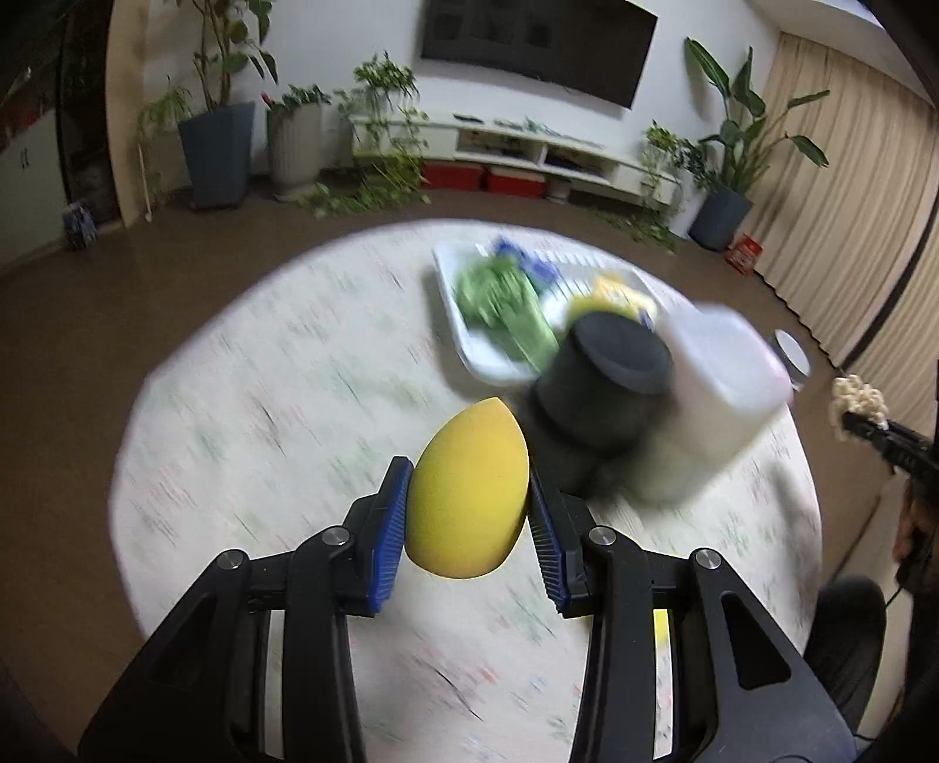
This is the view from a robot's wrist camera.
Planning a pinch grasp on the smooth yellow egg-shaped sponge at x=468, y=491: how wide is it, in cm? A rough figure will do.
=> 3 cm
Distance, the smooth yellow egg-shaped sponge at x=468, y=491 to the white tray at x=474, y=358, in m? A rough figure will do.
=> 0.17 m
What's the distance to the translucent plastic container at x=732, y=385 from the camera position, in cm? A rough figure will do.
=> 16 cm
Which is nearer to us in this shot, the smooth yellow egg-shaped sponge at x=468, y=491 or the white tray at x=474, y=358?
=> The smooth yellow egg-shaped sponge
